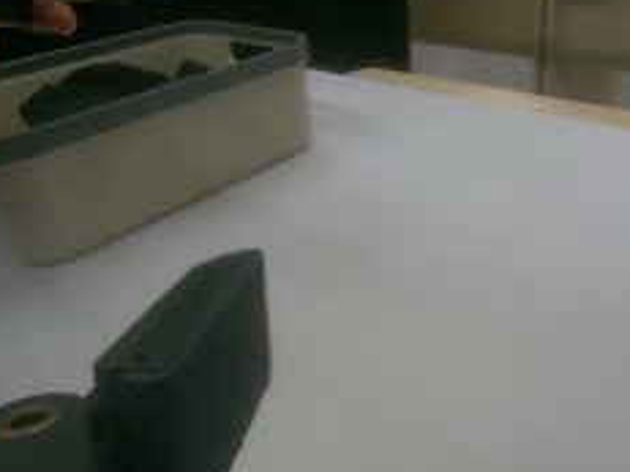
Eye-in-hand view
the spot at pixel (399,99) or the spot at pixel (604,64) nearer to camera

Should be the spot at pixel (399,99).

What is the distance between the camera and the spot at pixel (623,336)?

I'd estimate 10.4 inches.

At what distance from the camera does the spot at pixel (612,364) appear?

Roughly 9.9 inches from the viewpoint.

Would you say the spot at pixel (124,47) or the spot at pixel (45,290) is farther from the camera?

The spot at pixel (124,47) is the more distant one.

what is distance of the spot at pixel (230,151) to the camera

18.1 inches, roughly.

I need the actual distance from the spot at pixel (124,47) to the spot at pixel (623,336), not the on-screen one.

I get 19.8 inches.

